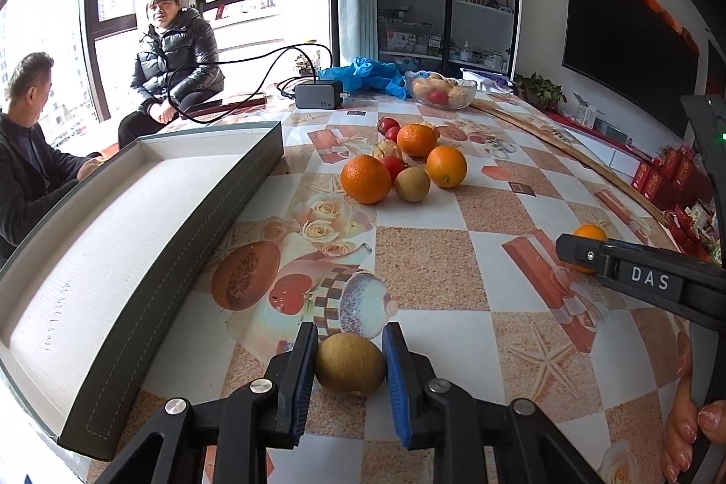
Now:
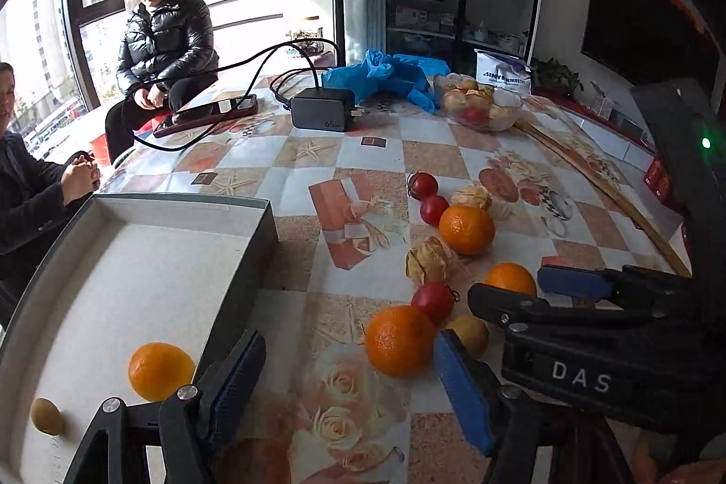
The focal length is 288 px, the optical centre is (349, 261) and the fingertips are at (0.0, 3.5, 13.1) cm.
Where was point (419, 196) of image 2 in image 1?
[385, 132]
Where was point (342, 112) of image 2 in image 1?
[333, 94]
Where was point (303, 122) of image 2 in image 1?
[304, 103]
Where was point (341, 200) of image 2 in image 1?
[330, 137]
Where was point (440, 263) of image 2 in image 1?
[395, 150]
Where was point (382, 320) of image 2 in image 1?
[351, 163]
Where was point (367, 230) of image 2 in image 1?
[347, 148]
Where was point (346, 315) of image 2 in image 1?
[330, 181]
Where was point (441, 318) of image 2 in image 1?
[397, 176]
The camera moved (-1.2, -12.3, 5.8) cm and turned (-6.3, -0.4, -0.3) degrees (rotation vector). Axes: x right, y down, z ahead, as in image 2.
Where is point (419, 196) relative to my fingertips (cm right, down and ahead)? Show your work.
In image 1: (385, 132)
Lens distortion: too large to triangulate
Depth by eye: about 21.5 cm
Right of the camera: about 5.4 cm
Down from the camera: about -5.0 cm
From the fingertips = (right, down, depth) - fingertips = (5.4, -5.0, 21.5) - (0.0, 3.5, 13.1) = (5.4, -8.5, 8.4) cm
Would closing now pinch that exact spot? no
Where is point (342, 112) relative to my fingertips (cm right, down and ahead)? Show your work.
In image 1: (333, 94)
Lens distortion: too large to triangulate
Depth by eye: about 28.1 cm
Right of the camera: about -0.7 cm
Down from the camera: about -16.0 cm
From the fingertips = (right, down, depth) - fingertips = (-0.7, -16.0, 28.1) - (0.0, 3.5, 13.1) = (-0.7, -19.5, 15.0) cm
Would closing now pinch that exact spot? no
